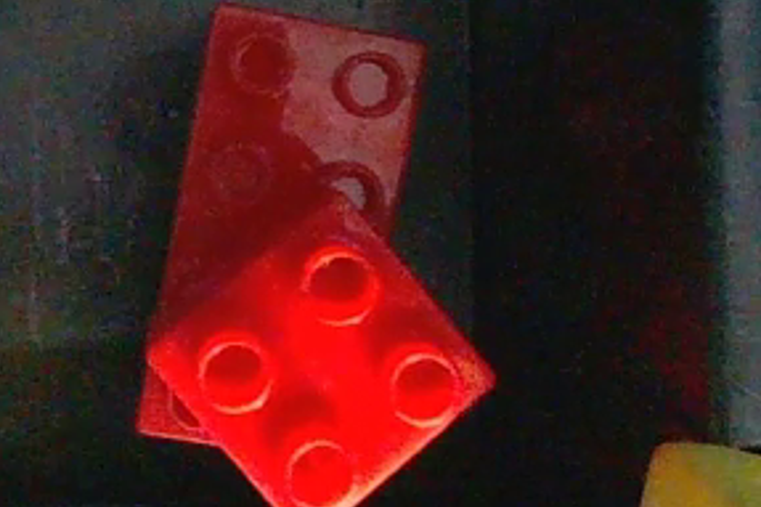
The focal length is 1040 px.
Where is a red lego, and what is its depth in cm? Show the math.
Pixel: (324, 370)
Edges: (221, 445), (415, 280)
Span in pixels = sqrt((415 - 221)^2 + (445 - 280)^2) = 255 px
True span: about 3.1 cm
Distance from the camera = focal length * true span / span in pixels = 1040 * 3.1 / 255 = 12.6 cm
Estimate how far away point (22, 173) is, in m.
0.164
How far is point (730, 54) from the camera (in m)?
0.096
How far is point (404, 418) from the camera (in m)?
0.122
